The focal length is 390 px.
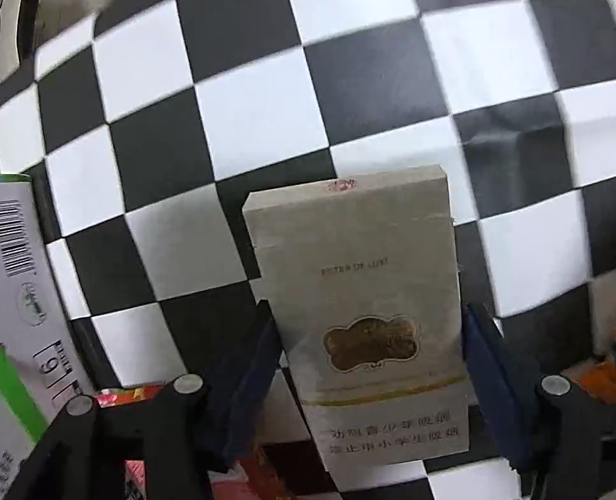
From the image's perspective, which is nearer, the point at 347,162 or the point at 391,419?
the point at 391,419

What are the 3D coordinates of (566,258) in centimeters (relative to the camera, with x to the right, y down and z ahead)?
(10.7, 0.6, 13.7)

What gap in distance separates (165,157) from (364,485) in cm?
18.8

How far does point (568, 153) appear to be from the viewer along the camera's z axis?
12.8cm

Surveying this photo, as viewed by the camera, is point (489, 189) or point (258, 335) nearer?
point (258, 335)

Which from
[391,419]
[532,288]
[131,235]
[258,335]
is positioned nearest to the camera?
[258,335]

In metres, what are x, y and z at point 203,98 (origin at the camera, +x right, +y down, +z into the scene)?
(-0.045, -0.061, 0.149)

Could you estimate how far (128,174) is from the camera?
16.2 centimetres

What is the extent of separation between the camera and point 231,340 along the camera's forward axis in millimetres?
171

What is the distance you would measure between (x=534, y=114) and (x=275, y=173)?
10.6cm

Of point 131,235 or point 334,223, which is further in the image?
point 131,235

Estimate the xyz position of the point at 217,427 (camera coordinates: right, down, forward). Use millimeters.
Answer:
(-19, 36, 72)

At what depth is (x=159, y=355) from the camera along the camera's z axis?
0.18 metres

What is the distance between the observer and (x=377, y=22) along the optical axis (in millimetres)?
130

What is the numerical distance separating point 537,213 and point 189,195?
0.14 meters

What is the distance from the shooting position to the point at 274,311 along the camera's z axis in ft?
0.38

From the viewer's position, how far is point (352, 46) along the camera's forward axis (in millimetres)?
134

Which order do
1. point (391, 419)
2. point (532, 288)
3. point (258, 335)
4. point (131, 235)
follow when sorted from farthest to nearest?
point (131, 235) → point (532, 288) → point (391, 419) → point (258, 335)

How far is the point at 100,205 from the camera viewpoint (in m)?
0.17

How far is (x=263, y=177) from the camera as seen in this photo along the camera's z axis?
151mm

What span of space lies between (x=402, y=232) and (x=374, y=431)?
0.07 meters

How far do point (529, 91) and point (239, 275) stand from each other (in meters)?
0.14

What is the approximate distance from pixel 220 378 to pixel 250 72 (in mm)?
115
